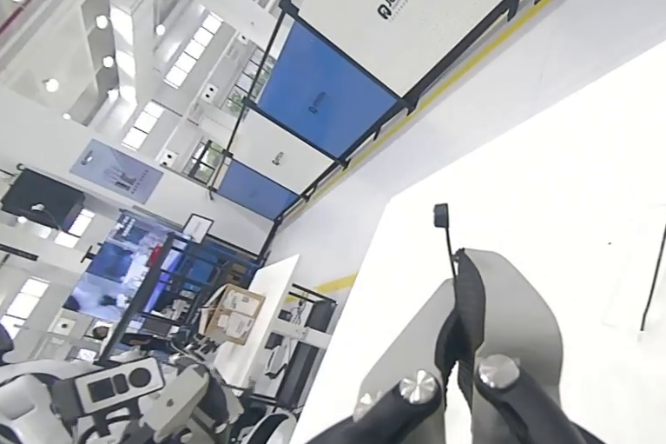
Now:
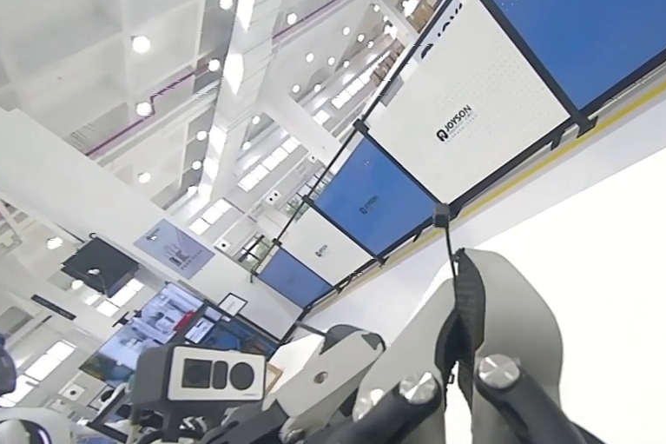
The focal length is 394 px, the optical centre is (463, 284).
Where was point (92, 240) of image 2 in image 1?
[22, 172]
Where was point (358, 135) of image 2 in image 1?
[288, 18]
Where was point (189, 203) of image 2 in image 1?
[115, 111]
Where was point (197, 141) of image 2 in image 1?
[99, 30]
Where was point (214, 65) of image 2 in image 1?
out of view
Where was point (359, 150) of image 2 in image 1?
[293, 38]
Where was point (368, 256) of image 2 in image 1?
[329, 160]
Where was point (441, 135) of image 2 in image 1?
[383, 11]
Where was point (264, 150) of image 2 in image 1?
[183, 34]
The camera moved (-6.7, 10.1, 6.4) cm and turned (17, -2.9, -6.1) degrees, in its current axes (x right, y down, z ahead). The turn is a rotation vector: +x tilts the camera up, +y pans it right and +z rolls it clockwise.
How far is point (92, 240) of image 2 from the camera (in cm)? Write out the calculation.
Match in image 1: (22, 172)
Lens distortion: too large to triangulate
Depth ≈ 464.6 cm
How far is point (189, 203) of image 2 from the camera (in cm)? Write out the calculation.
Match in image 1: (115, 111)
Lens distortion: too large to triangulate
Depth ≈ 617.5 cm
